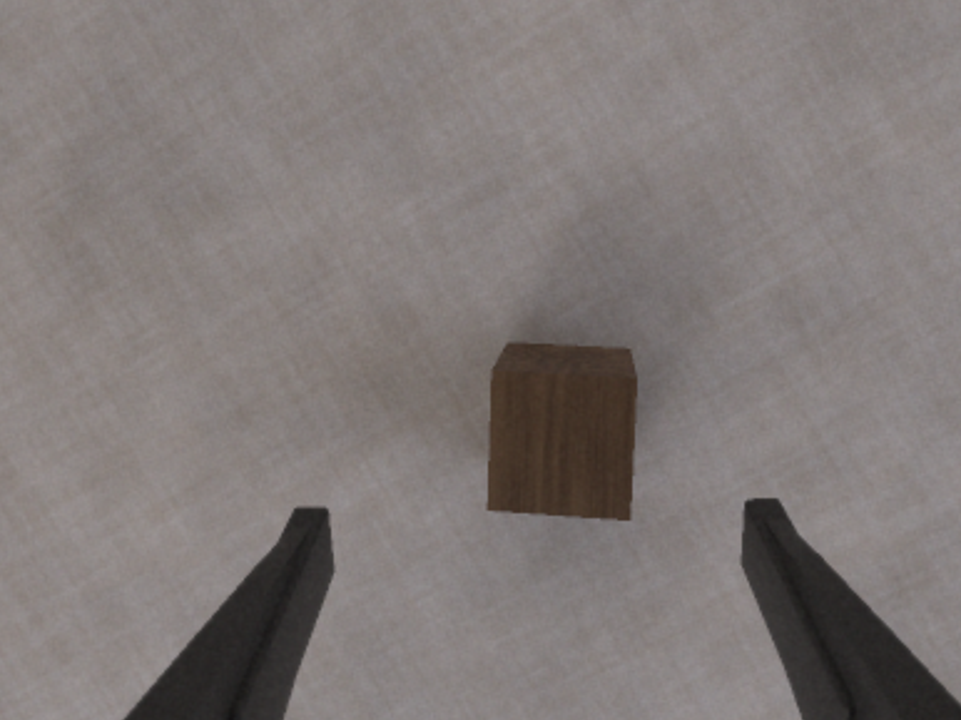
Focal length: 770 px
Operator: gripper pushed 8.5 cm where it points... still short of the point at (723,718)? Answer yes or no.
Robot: No
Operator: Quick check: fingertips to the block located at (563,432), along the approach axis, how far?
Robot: Around 2.8 cm
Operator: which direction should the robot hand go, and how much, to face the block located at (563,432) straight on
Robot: 0.5 cm right and 0.2 cm up
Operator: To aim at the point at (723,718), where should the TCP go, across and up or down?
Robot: 4.2 cm right and 7.2 cm down
